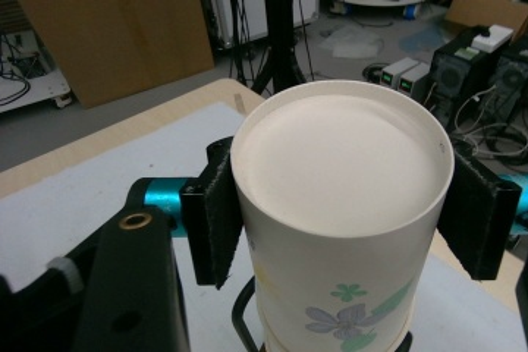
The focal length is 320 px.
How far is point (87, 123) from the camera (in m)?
1.577
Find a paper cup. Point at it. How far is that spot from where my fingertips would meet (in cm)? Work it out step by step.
Where the fingertips would meet: pixel (335, 194), depth ≈ 11.2 cm
Paper cup: pixel (342, 156), depth ≈ 9.0 cm
Forward = object depth - fingertip depth = 9.0 - 11.2 = -2.2 cm
Right of the fingertips ≈ 0.0 cm
Down from the fingertips ≈ -1.2 cm
Total distance = √(forward² + right² + down²) = √((-2.2)² + 0.0² + (-1.2)²) = 2.5 cm
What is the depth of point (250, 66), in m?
1.934
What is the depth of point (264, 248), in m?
0.086
